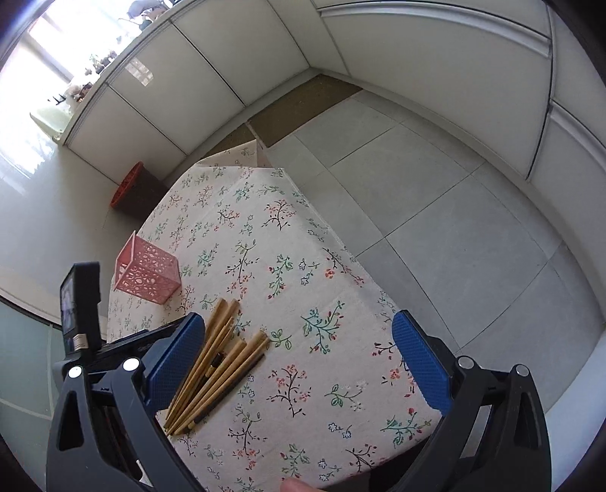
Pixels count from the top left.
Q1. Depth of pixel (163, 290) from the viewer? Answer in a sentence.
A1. From where the picture was taken, pixel (163, 290) is about 342 millimeters away.

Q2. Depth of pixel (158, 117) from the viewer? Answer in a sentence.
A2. From where the picture was taken, pixel (158, 117) is about 844 millimeters away.

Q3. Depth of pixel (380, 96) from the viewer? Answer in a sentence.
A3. From where the picture was taken, pixel (380, 96) is about 720 millimeters away.

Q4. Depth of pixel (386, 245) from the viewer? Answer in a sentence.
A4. From where the picture was taken, pixel (386, 245) is about 499 millimeters away.

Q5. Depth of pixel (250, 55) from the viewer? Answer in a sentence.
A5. From where the picture was taken, pixel (250, 55) is about 796 millimeters away.

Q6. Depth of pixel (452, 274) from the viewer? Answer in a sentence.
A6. From where the picture was taken, pixel (452, 274) is about 402 millimeters away.

